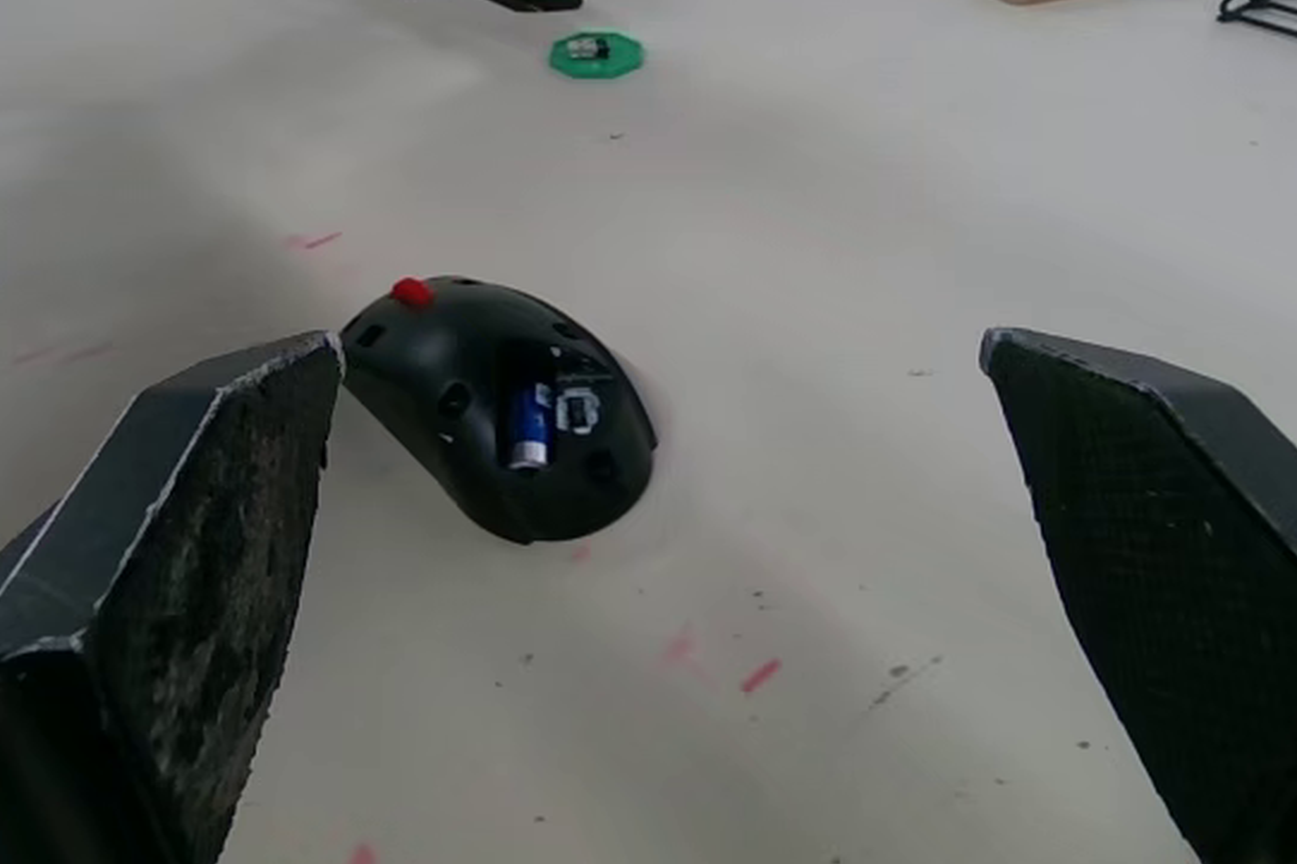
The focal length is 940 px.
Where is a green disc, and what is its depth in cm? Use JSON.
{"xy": [597, 51], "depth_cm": 45.8}
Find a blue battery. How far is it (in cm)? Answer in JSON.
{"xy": [532, 403], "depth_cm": 24.7}
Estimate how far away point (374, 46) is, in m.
0.49
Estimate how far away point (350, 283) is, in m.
0.33
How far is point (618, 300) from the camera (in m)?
0.31
